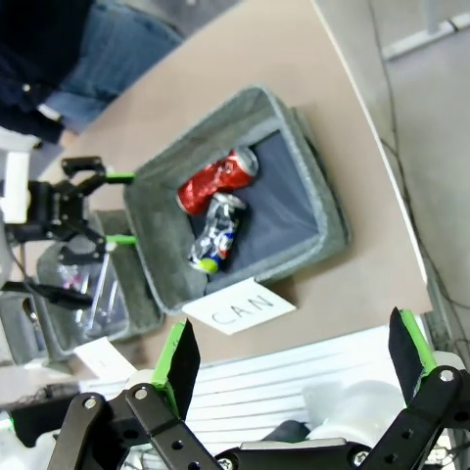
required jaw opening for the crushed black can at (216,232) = 47 millimetres
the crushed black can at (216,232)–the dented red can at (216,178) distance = 79 millimetres
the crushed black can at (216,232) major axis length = 118 millimetres
